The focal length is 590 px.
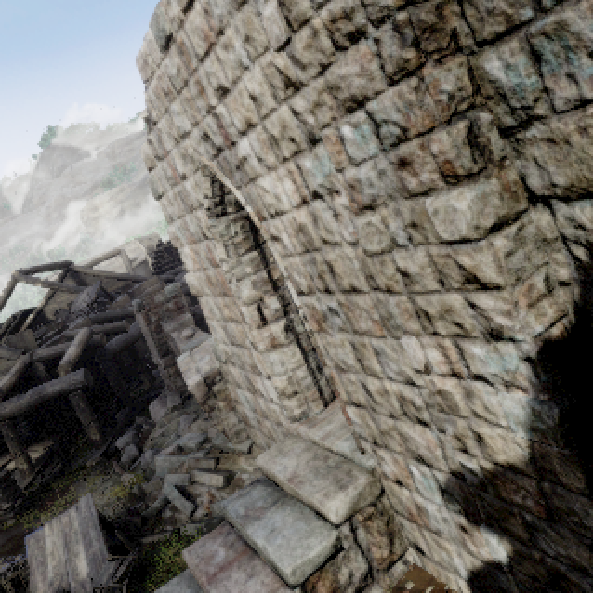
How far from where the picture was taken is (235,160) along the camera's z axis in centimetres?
683

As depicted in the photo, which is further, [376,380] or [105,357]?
[105,357]

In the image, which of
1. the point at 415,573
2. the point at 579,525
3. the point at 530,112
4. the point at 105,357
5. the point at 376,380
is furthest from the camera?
the point at 105,357

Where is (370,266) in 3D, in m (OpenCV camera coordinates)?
(0.66, -0.28, 5.29)

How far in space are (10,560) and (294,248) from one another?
11.7 meters

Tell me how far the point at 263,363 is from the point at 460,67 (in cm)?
673

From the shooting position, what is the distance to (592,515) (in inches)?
144

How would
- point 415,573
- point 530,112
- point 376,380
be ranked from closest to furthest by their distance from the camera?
point 530,112 → point 376,380 → point 415,573

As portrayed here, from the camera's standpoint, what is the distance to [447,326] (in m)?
4.04

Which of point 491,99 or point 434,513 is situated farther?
point 434,513

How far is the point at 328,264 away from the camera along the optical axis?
5.99 m

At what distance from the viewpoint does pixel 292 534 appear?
24.3ft

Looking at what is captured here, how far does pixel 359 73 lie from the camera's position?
3569 millimetres

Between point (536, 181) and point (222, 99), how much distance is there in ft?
13.4

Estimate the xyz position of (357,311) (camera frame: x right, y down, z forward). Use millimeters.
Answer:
(606, 122, 5900)

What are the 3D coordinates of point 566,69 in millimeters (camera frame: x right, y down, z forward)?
(1314, -1110, 2787)

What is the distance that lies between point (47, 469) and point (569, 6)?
1955 cm

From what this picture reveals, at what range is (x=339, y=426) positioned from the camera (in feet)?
27.8

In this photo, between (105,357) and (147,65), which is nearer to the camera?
(147,65)

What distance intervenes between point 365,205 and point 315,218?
1593 millimetres

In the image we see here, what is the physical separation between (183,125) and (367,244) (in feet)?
14.5

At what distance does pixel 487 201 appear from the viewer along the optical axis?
3279 millimetres

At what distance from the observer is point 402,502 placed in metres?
7.09
